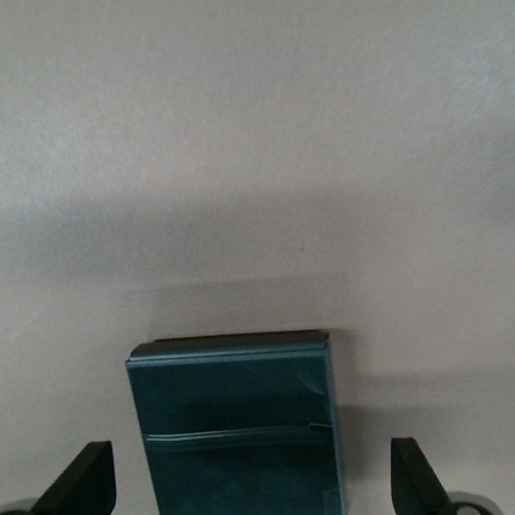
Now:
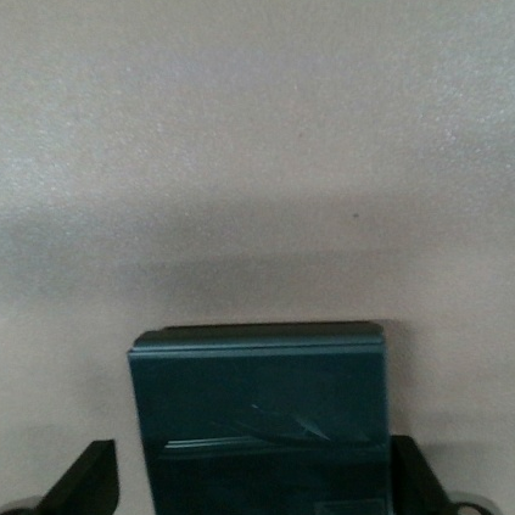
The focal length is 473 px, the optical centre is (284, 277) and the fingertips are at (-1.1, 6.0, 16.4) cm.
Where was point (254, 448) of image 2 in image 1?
[231, 441]
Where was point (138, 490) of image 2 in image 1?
[138, 471]
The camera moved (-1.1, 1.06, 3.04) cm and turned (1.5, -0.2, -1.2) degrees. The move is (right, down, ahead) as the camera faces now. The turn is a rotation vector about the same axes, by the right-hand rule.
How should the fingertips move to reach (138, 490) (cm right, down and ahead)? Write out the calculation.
Match in image 1: (138, 471)
Lens distortion: small
With the camera's turn undone = (138, 471) rotated by (-1.5, 0.2, 1.2) degrees = (134, 482)
Disparity in y = 482 - 490 = -8 px, too small to triangulate
Depth: about 15.7 cm
Right of the camera = (x - centre x) * depth / focal length = (138 - 284) * 15.7 / 473 = -4.8 cm
Down from the camera = (y - centre y) * depth / focal length = (490 - 277) * 15.7 / 473 = 7.1 cm
Offset = (right, down, depth) - fingertips = (-4.8, 7.1, 15.7) - (-1.1, 6.0, 16.4) = (-3.7, 1.1, -0.7) cm
Is that point where the fingertips would close? maybe
